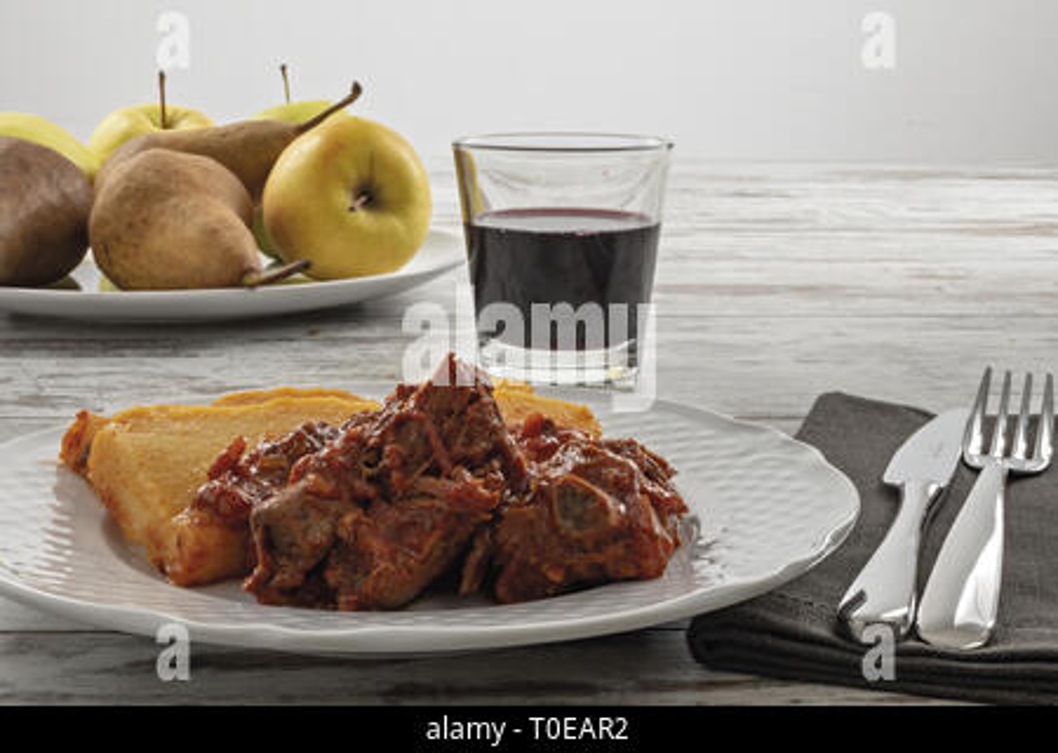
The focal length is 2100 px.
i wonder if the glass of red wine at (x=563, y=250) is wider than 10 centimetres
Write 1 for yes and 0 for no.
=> 0
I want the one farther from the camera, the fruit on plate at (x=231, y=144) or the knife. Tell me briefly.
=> I think the fruit on plate.
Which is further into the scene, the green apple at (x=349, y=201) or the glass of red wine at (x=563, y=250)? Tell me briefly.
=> The green apple lies farther out.
